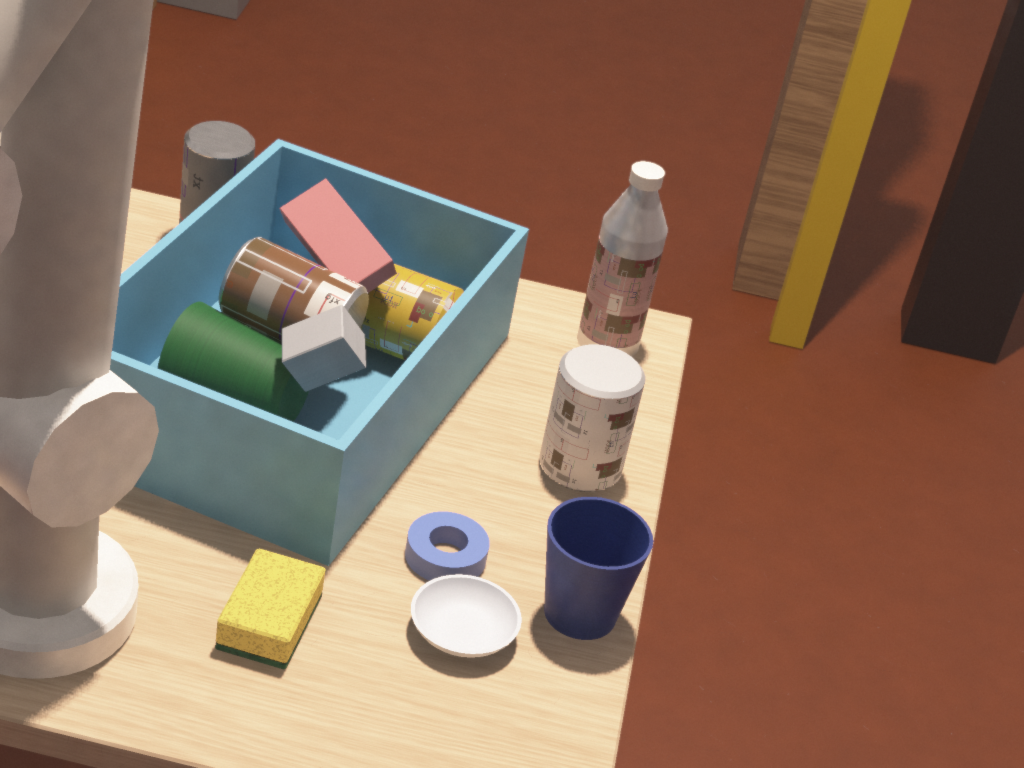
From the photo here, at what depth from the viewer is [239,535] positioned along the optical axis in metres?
1.506

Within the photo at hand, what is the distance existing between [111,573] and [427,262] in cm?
50.1

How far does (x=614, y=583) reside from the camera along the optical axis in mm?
1426

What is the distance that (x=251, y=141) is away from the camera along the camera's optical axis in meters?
1.759

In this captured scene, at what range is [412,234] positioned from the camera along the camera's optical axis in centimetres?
175.9

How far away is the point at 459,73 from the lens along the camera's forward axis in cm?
384.4

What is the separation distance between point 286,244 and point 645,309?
0.357 metres

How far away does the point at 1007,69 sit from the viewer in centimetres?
297.5

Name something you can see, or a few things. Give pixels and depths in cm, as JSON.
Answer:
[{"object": "bowl", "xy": [465, 615], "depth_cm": 146.8}, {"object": "sponge", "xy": [270, 609], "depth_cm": 140.1}]

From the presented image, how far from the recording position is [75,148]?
3.723 ft

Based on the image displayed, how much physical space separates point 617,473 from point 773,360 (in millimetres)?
1622

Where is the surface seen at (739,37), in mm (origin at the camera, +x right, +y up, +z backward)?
(510, 776, -4191)

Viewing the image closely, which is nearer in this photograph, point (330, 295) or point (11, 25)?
point (11, 25)

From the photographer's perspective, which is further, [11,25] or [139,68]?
[139,68]

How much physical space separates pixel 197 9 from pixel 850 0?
58.49 inches

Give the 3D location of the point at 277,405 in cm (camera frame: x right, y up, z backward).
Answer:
(-19.5, -1.8, -155.3)

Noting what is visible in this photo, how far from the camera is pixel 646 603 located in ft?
8.732
